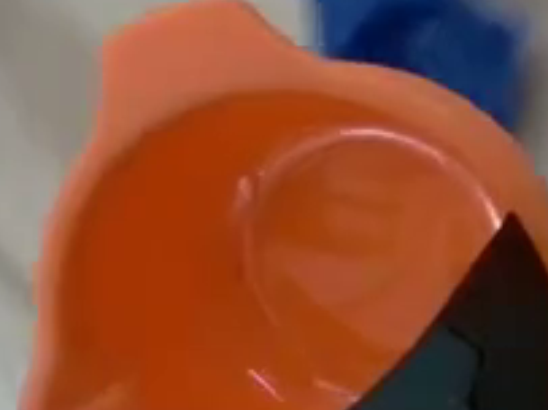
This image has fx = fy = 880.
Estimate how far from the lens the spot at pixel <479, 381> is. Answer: Its depth is about 7 centimeters.
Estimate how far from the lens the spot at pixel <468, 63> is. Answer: Its depth is about 21 centimeters.
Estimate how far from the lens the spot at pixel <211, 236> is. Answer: Its depth is about 12 centimeters.
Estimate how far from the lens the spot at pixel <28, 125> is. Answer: Its depth is about 36 centimeters.
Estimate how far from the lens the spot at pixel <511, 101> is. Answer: Its depth is about 21 centimeters.
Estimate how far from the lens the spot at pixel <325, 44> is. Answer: Its depth is about 23 centimeters.
